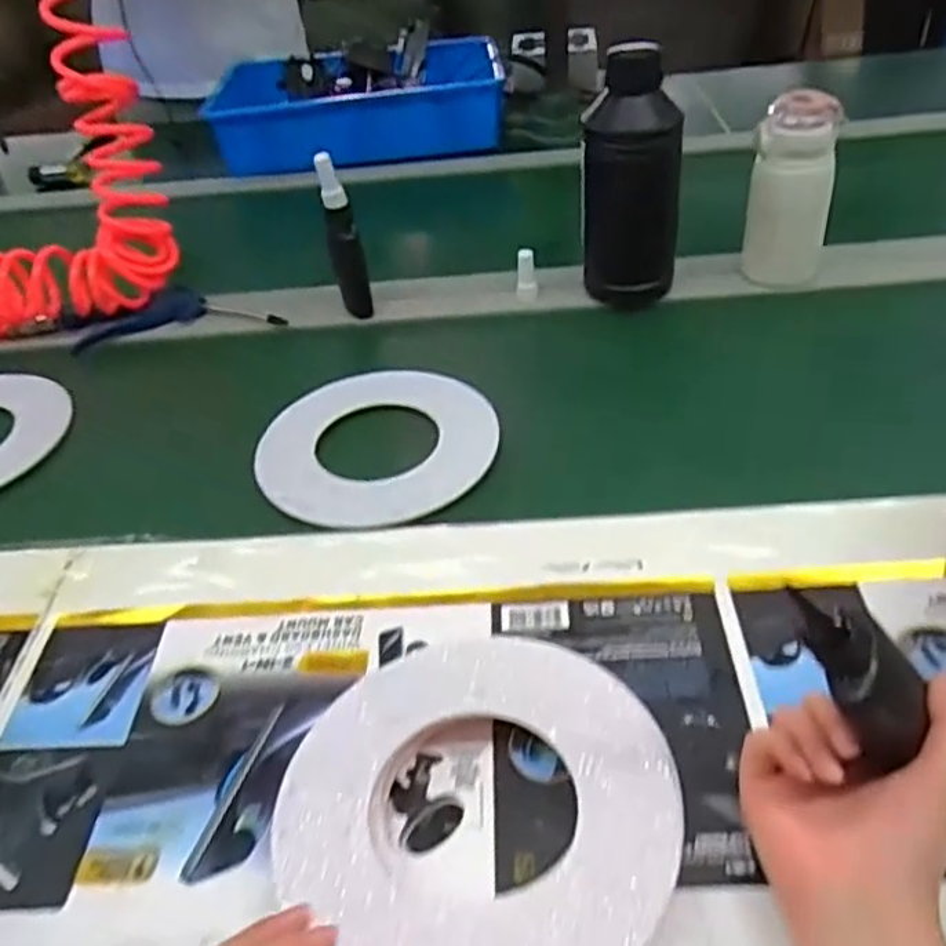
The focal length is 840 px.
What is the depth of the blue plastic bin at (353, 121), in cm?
116.8
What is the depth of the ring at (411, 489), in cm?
67.8
